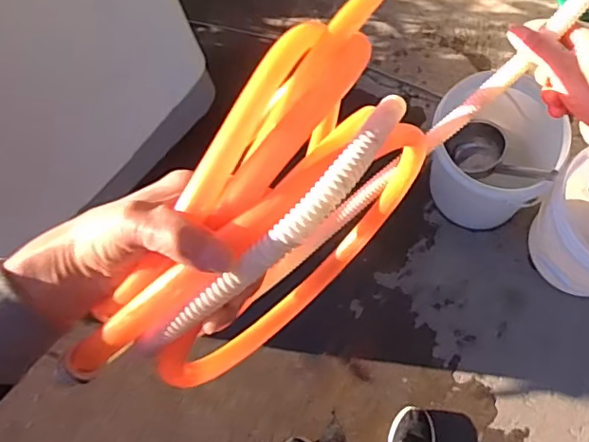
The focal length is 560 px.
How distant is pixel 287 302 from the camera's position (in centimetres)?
59.6

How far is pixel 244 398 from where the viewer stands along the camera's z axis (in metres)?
1.449

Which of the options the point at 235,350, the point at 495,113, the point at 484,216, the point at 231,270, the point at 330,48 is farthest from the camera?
the point at 484,216

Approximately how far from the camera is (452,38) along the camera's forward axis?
1.658m

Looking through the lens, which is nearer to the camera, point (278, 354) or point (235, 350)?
point (235, 350)

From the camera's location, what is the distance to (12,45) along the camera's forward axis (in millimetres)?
1052

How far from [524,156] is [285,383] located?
0.821 metres

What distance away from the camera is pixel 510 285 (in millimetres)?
1438

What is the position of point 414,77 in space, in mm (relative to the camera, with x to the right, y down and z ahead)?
(371, -443, 1676)

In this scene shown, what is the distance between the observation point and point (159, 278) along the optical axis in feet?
1.131

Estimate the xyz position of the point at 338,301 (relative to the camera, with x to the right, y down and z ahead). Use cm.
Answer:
(12.0, 20.5, 148.5)

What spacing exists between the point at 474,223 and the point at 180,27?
0.895 metres

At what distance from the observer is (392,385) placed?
4.689ft

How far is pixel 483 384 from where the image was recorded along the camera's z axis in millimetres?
1392

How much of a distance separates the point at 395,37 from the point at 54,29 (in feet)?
3.294

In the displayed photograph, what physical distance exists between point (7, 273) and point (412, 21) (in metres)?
1.585

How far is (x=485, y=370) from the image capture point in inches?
55.13

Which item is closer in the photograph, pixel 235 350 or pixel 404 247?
pixel 235 350

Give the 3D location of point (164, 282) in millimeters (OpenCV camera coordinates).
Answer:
(-72, 34, 345)

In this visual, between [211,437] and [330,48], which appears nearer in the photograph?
[330,48]

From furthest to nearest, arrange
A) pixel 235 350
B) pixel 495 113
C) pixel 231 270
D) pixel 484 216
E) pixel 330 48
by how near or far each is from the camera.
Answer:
pixel 484 216, pixel 495 113, pixel 235 350, pixel 330 48, pixel 231 270

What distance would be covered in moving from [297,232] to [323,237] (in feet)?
0.790

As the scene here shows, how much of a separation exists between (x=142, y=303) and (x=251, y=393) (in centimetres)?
116.1
